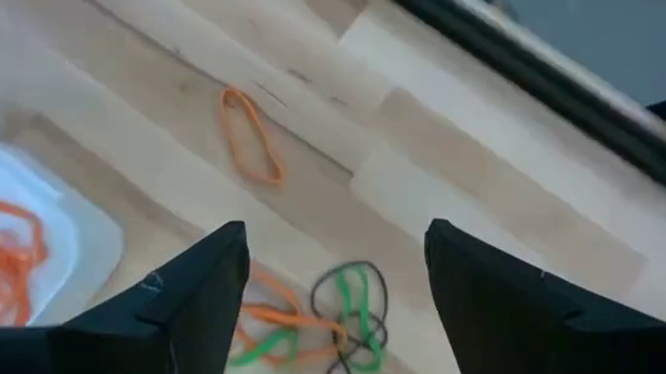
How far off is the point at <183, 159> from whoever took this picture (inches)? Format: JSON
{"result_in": 11.6}
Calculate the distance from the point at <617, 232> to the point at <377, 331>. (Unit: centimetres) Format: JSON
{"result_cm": 19.1}
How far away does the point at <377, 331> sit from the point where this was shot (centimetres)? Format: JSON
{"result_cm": 29.3}
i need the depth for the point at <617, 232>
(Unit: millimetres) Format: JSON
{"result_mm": 314}
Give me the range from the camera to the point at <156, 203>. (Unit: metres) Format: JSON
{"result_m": 0.290}
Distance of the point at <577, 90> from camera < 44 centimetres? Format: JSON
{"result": true}
